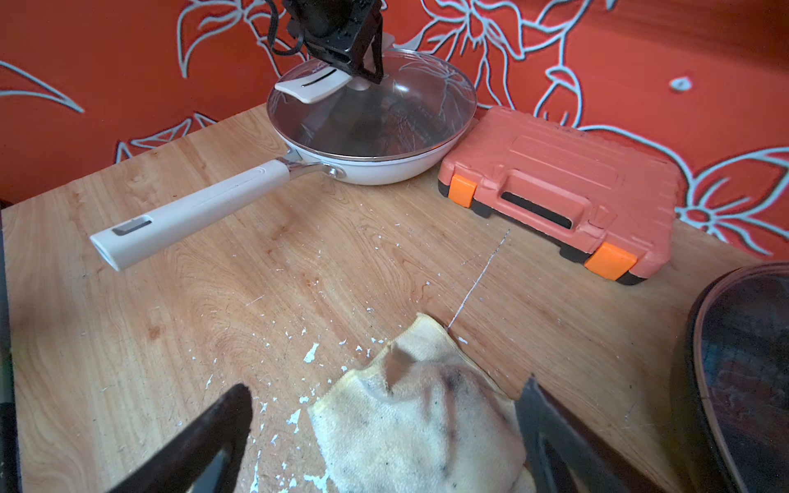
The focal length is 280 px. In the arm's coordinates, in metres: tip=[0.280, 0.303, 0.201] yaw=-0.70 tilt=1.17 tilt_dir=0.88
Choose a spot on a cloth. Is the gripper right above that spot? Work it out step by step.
Cloth: pixel (410, 430)
Spot straight below the gripper: (386, 452)
Error right in the picture ~ 0.019 m
Error up in the picture ~ 0.015 m
Picture right, in the arm's axes = (cos(yaw), sin(yaw)) = (cos(-0.70), sin(-0.70)) = (0.765, -0.644)
Picture up, in the arm's axes = (-sin(yaw), cos(yaw)) = (0.644, 0.765)
Move = error right * picture right + error up * picture up = 0.019 * (0.765, -0.644) + 0.015 * (0.644, 0.765) = (0.024, -0.001) m
New position = tip + move = (0.280, 0.303) + (0.024, -0.001) = (0.304, 0.302) m
Length of the move = sqrt(0.024**2 + (-0.001)**2) = 0.024 m
Lined up (within 0.02 m)? 0.024 >= 0.02, so no
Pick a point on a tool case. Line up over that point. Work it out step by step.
Tool case: pixel (554, 171)
Spot straight below the gripper: (386, 452)
Error right in the picture ~ 0.219 m
Error up in the picture ~ 0.282 m
Picture right, in the arm's axes = (cos(yaw), sin(yaw)) = (cos(-0.70), sin(-0.70)) = (0.765, -0.644)
Picture up, in the arm's axes = (-sin(yaw), cos(yaw)) = (0.644, 0.765)
Move = error right * picture right + error up * picture up = 0.219 * (0.765, -0.644) + 0.282 * (0.644, 0.765) = (0.349, 0.075) m
New position = tip + move = (0.280, 0.303) + (0.349, 0.075) = (0.629, 0.378) m
Length of the move = sqrt(0.349**2 + 0.075**2) = 0.357 m
Lined up before moving (within 0.02 m)? 0.357 >= 0.02, so no
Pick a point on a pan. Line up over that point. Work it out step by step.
Pan: pixel (375, 171)
Spot straight below the gripper: (386, 452)
Error right in the picture ~ -0.018 m
Error up in the picture ~ 0.265 m
Picture right, in the arm's axes = (cos(yaw), sin(yaw)) = (cos(-0.70), sin(-0.70)) = (0.765, -0.644)
Picture up, in the arm's axes = (-sin(yaw), cos(yaw)) = (0.644, 0.765)
Move = error right * picture right + error up * picture up = -0.018 * (0.765, -0.644) + 0.265 * (0.644, 0.765) = (0.157, 0.214) m
New position = tip + move = (0.280, 0.303) + (0.157, 0.214) = (0.437, 0.517) m
Length of the move = sqrt(0.157**2 + 0.214**2) = 0.265 m
Lined up before moving (within 0.02 m)? 0.265 >= 0.02, so no
